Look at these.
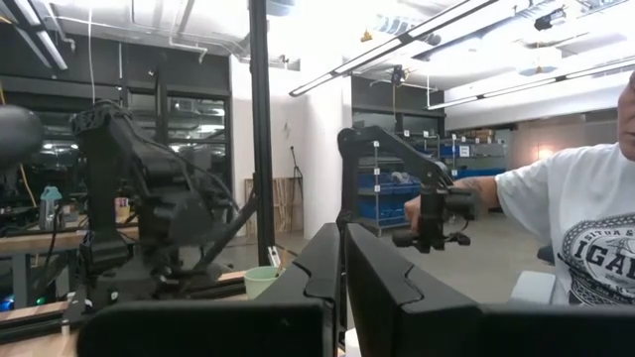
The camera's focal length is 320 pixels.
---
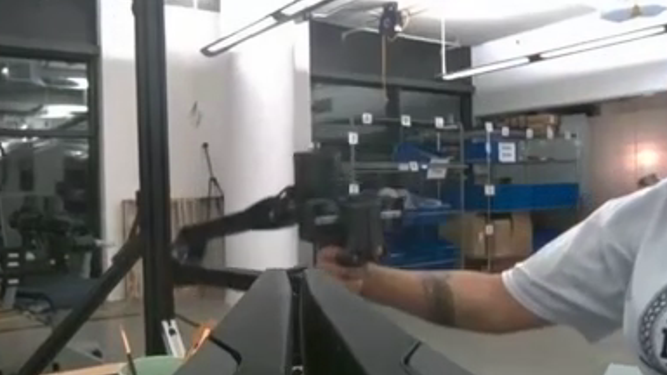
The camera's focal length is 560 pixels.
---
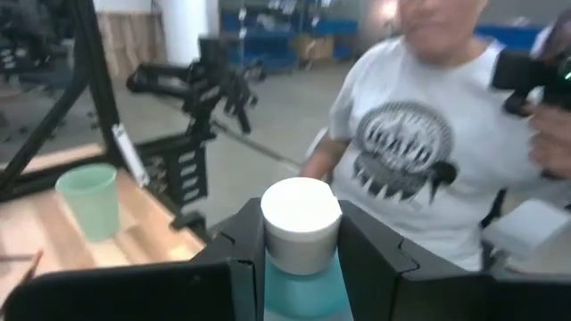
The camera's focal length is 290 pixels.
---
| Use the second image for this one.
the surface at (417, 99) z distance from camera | 5.47 m. |
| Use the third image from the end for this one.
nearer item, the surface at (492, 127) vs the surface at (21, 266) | The surface at (21, 266). |
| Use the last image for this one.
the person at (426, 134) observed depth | 0.60 m. |
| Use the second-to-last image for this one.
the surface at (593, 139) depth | 5.68 m. |
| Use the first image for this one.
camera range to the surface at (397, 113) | 5.43 m. |
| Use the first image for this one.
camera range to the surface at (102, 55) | 3.96 m. |
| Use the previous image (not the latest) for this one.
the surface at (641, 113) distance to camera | 5.49 m. |
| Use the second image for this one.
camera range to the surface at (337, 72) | 5.18 m. |
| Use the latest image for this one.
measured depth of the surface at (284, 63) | 5.42 m. |
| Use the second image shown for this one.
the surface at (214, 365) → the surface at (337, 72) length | 5.23 m. |
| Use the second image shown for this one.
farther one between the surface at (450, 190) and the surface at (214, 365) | The surface at (450, 190). |
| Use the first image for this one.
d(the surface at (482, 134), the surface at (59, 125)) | 6.10 m. |
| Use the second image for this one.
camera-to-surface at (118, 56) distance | 4.28 m. |
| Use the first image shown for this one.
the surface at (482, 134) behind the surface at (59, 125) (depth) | 1.59 m. |
